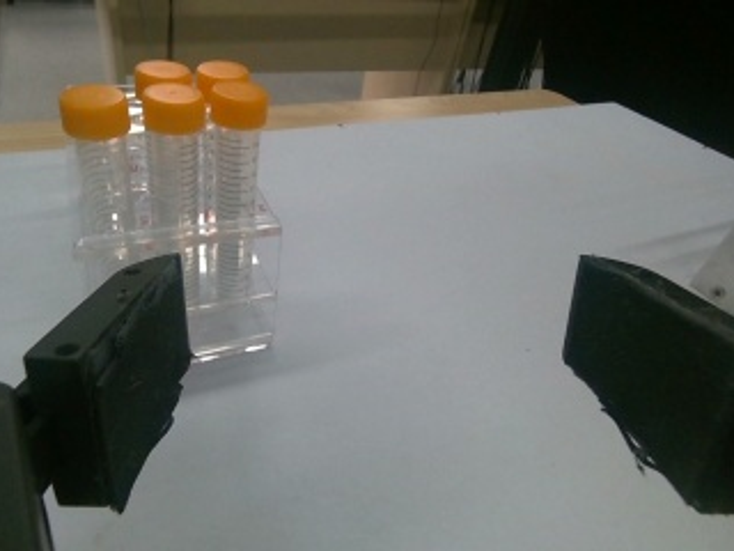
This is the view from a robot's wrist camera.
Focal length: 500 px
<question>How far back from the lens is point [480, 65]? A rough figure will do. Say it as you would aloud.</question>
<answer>one thousand eight hundred fifty-eight millimetres</answer>
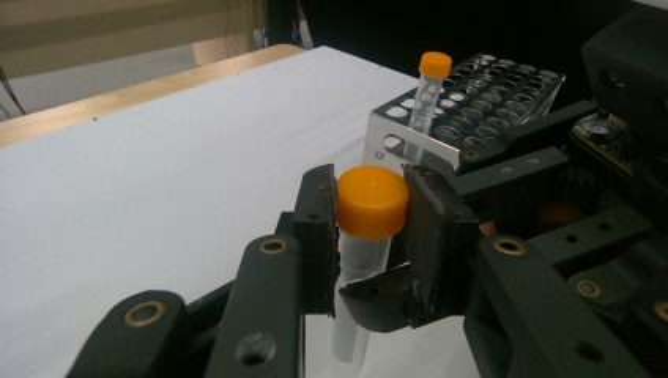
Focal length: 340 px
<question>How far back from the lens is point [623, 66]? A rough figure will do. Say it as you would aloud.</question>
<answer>one hundred one millimetres</answer>
